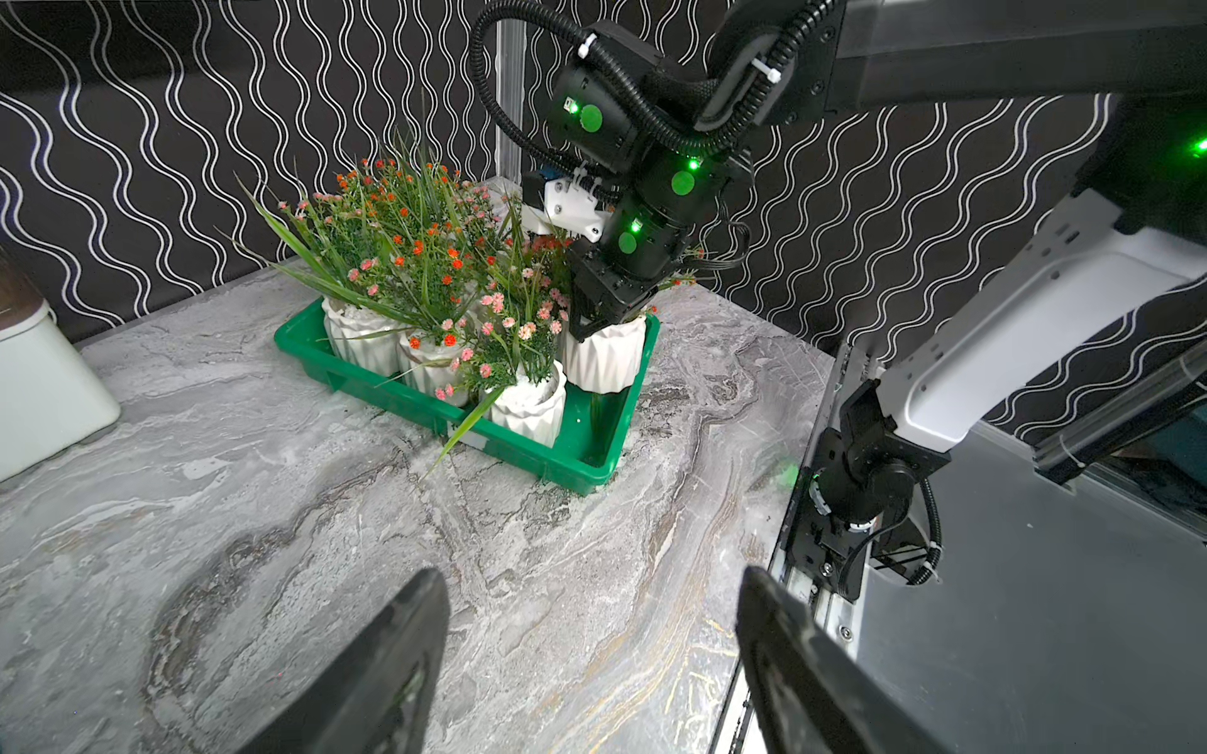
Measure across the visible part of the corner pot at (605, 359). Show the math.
Actual size: about 8.1 cm
Edges: (565, 369), (642, 350)
Size in the image = sqrt((642 - 565)^2 + (369 - 350)^2) = 79 px
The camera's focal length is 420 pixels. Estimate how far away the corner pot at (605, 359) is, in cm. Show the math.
Depth = focal length * actual size / size in the image = 420 * 8.1 / 79 = 43.1 cm
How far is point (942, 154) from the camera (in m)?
0.52
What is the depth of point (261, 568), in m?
0.35
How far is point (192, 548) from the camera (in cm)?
34.9
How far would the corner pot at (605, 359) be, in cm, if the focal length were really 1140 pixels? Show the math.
Depth = focal length * actual size / size in the image = 1140 * 8.1 / 79 = 116.9 cm
